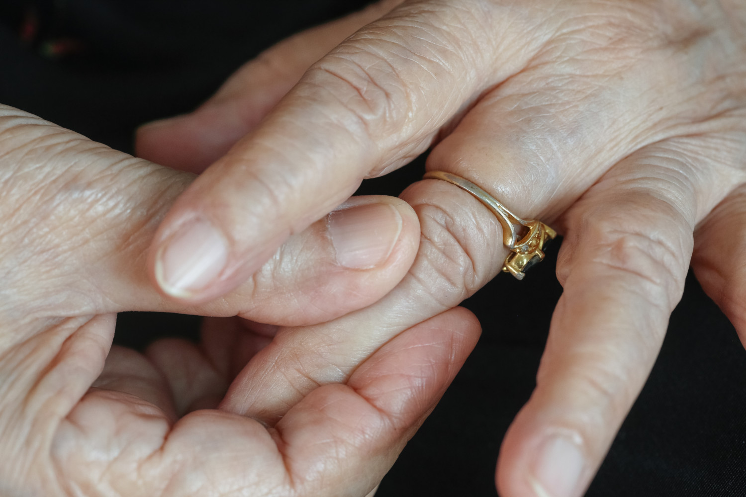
In this image, the depth of the gold ring is roughly 136 mm.
From the look of it, point (431, 92) is 130 mm from the camera.
The z-distance from the camera to point (707, 268) is 141 mm.
